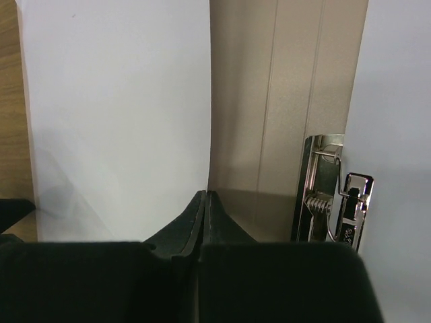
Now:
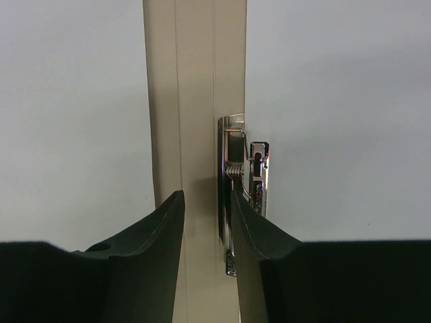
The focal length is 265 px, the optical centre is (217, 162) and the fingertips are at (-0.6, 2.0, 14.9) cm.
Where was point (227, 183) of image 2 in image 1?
[305, 217]
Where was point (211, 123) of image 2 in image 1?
[300, 140]
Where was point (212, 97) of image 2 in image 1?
[306, 111]
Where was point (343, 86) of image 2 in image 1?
out of view
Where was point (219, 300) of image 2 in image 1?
out of view
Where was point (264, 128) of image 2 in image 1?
[373, 157]
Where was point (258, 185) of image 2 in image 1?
[348, 230]
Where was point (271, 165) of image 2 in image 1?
[372, 208]
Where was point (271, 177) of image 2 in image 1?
[368, 223]
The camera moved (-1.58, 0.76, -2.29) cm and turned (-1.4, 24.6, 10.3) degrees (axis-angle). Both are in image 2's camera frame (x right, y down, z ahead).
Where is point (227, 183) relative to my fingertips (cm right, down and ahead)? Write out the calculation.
Match in image 1: (305, 217)
Lens distortion: small
Without the rotation = (305, 217) rotated by (1.4, -24.6, -10.3) degrees = (196, 202)
Disparity in x = 196 - 227 = -31 px
Pixels from centre = 196 - 217 = -21 px
Depth = (focal length × move right - pixels from centre × move ahead) / disparity = (265 × (-1.58) - (-21) × (-2.29)) / (-31) = (-418.7 - 48.09) / (-31) = -466.79 / (-31) = 15.1 cm
Right of the camera = (x - centre x) × depth / focal length = (227 - 217) × 15.1 / 265 = 0.6 cm
Down from the camera = (y - centre y) × depth / focal length = (183 - 162) × 15.1 / 265 = 1.2 cm
Offset = (right, down, depth) - fingertips = (0.6, 1.2, 15.1) - (-0.6, 2.0, 14.9) = (1.2, -0.8, 0.2) cm
If I closed now, would that point be between the fingertips? maybe
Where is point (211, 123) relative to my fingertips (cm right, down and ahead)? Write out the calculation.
Match in image 1: (300, 140)
Lens distortion: small
Without the rotation = (300, 140) rotated by (1.4, -24.6, -10.3) degrees = (178, 130)
Disparity in x = 178 - 211 = -33 px
Pixels from centre = 178 - 217 = -39 px
Depth = (focal length × move right - pixels from centre × move ahead) / disparity = (265 × (-1.58) - (-39) × (-2.29)) / (-33) = (-418.7 - 89.31) / (-33) = -508.01 / (-33) = 15.4 cm
Right of the camera = (x - centre x) × depth / focal length = (211 - 217) × 15.4 / 265 = -0.3 cm
Down from the camera = (y - centre y) × depth / focal length = (123 - 162) × 15.4 / 265 = -2.3 cm
Offset = (right, down, depth) - fingertips = (-0.3, -2.3, 15.4) - (-0.6, 2.0, 14.9) = (0.3, -4.3, 0.5) cm
If I closed now, would that point be between the fingertips? no
